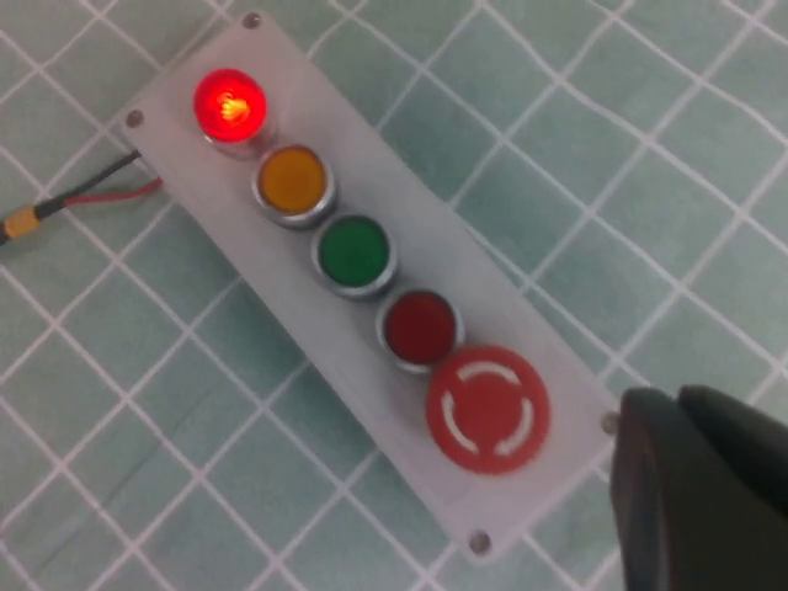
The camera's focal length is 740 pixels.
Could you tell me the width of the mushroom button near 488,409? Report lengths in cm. 3.9 cm.
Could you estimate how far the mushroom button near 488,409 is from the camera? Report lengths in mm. 235 mm.
